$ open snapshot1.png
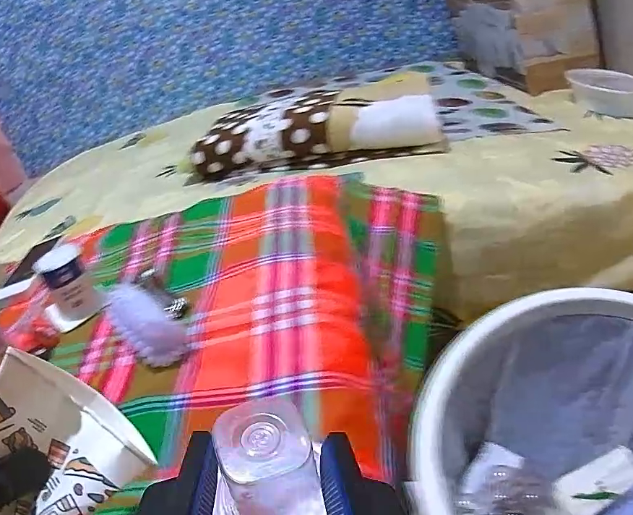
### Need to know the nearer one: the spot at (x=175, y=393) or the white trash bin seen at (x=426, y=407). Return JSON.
{"estimate": "white trash bin seen at (x=426, y=407)"}

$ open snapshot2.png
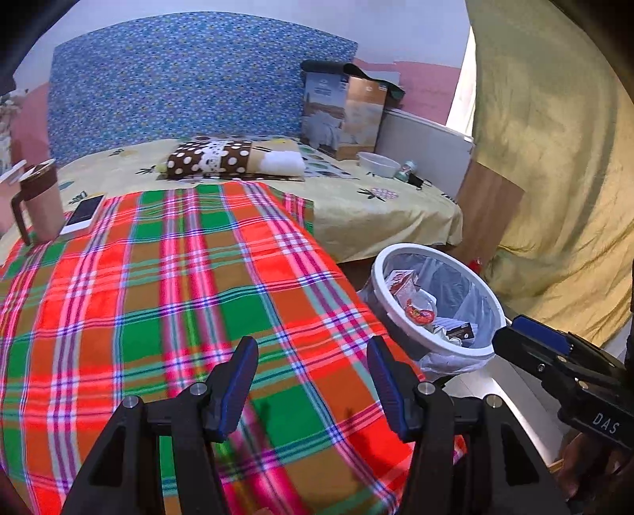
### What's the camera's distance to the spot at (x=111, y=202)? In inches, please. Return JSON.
{"estimate_in": 13.5}

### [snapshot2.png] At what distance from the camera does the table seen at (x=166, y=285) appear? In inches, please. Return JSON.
{"estimate_in": 9.3}

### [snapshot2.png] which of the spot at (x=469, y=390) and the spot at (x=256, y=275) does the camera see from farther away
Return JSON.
{"estimate": "spot at (x=469, y=390)"}

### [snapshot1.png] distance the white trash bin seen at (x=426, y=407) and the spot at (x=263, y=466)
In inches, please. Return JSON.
{"estimate_in": 4.8}

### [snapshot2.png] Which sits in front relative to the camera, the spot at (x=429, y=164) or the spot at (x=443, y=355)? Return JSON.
{"estimate": "spot at (x=443, y=355)"}

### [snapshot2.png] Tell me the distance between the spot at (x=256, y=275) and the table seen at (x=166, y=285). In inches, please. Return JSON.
{"estimate_in": 4.2}

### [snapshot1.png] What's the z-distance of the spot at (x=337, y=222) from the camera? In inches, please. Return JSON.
{"estimate_in": 18.0}

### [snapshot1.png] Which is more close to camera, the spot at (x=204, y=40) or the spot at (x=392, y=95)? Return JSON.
{"estimate": "spot at (x=392, y=95)"}

